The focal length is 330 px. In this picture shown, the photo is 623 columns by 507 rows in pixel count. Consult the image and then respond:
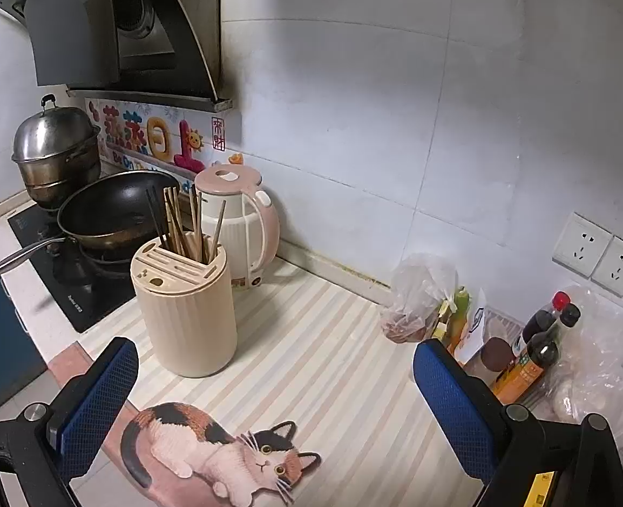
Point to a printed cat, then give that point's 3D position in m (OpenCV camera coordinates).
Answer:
(223,451), at (-0.124, 0.297, 0.425)

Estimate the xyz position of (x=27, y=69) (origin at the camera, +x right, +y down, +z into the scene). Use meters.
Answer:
(-0.980, -0.653, 0.714)

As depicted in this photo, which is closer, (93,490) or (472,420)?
(472,420)

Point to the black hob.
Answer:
(72, 278)

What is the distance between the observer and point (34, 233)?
2.518 ft

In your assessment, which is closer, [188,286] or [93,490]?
[188,286]

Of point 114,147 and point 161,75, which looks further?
point 114,147

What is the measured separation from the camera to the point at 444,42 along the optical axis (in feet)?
1.292

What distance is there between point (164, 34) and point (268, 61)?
228 millimetres

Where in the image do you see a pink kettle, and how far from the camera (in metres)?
(245, 224), 0.609 metres

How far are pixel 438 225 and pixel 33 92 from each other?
1342 mm

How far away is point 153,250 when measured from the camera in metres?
0.465

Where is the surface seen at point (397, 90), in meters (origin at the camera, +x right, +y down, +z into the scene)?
(0.141, -0.255, 0.473)

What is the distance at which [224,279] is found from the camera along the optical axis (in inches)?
18.15

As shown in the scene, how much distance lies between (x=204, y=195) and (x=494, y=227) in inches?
20.14

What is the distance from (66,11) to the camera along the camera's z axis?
0.425 metres

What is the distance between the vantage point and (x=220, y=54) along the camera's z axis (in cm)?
59.6

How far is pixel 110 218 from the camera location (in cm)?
75.4

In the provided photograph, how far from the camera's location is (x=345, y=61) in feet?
1.607

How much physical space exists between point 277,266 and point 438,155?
0.436 meters
